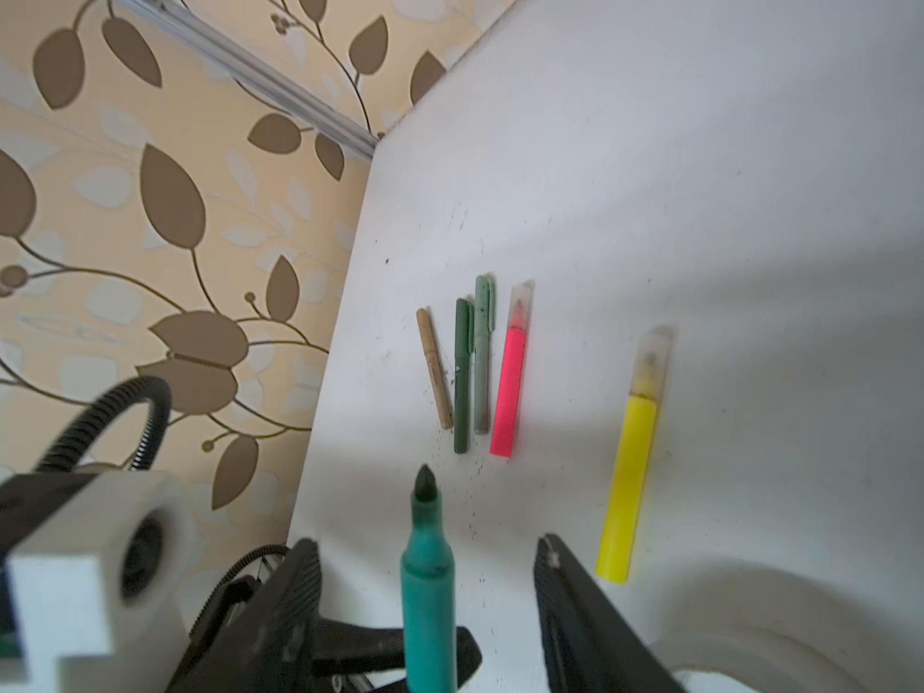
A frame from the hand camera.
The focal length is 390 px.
For the pink marker located at <524, 290> to line up with the gripper, a person would need to move it in this view to the left.
For the green marker located at <431, 631> versus the tan pen located at <423, 316> in the camera frame, the vertical direction is down.
toward the green marker located at <431, 631>, the camera-relative depth direction for the tan pen located at <423, 316>: closer
The sideways direction that takes the gripper toward the dark green pen located at <462, 301> is right.
The answer for where the green marker located at <431, 631> is vertically in the image relative to the pink marker located at <524, 290> is down.
To get the dark green pen located at <462, 301> to the position of the green marker located at <431, 631>, move it in camera terms 1.3 in left, 3.8 in down and 11.3 in back.
